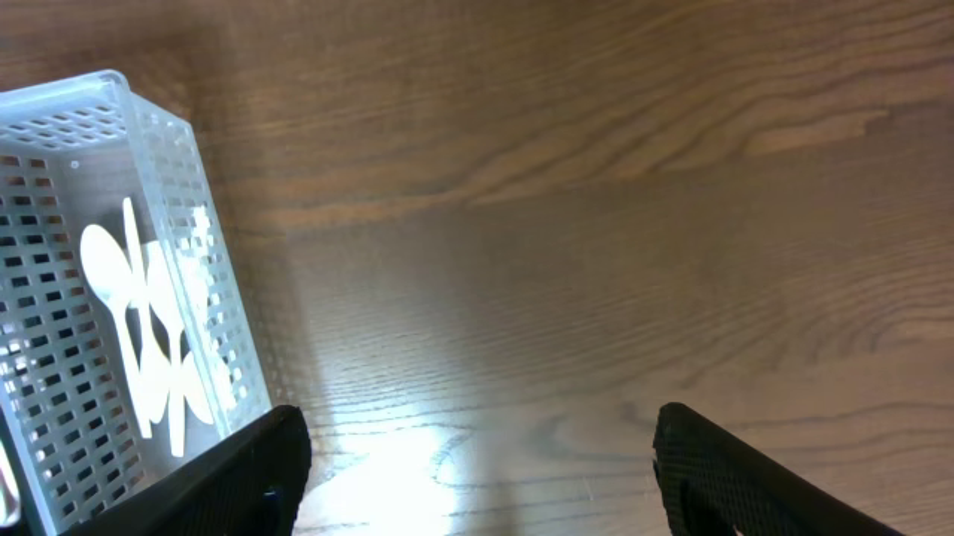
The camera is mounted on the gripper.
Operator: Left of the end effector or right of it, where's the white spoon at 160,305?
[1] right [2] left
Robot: [2] left
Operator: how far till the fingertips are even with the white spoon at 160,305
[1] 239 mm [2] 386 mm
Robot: [1] 239 mm
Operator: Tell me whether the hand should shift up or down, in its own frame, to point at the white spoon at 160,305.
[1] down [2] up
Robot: [1] down
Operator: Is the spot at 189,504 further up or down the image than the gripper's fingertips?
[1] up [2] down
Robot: [2] down
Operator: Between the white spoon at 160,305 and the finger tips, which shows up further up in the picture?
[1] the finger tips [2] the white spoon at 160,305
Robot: [2] the white spoon at 160,305
